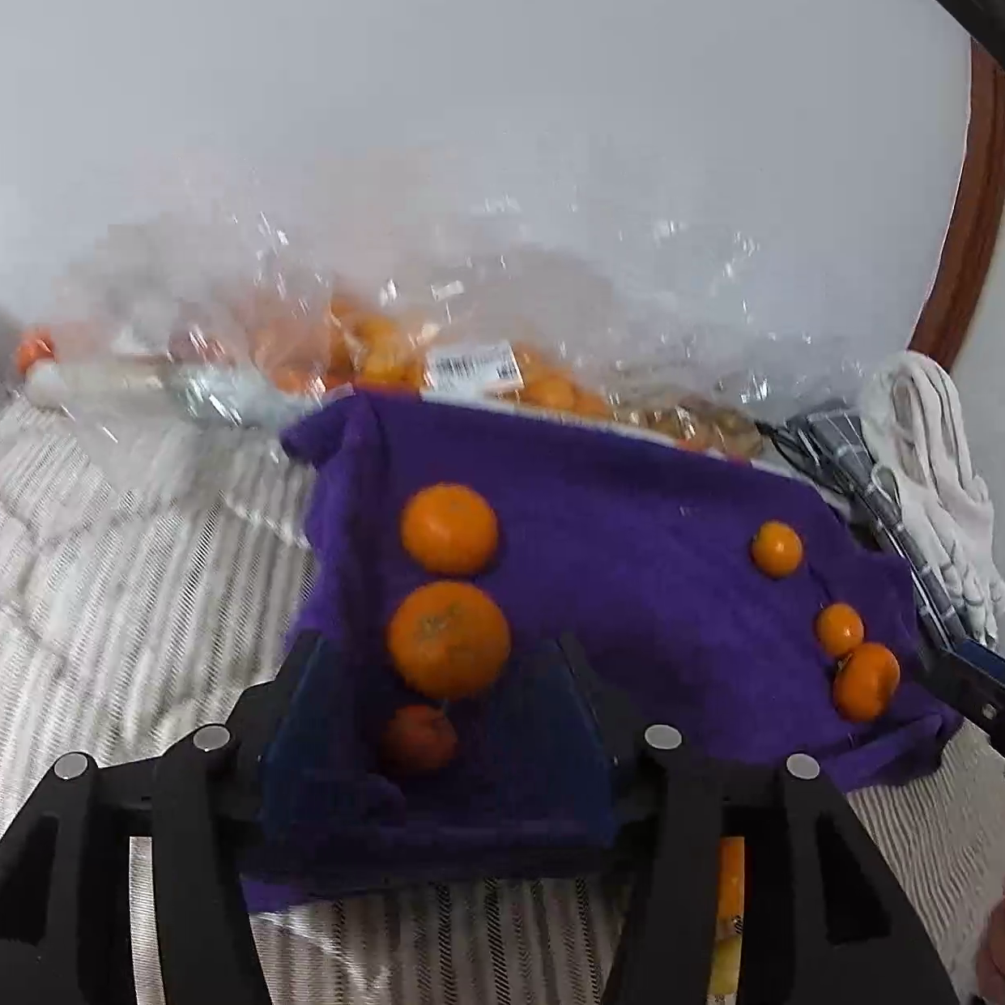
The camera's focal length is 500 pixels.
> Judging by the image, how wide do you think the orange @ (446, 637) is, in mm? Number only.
40
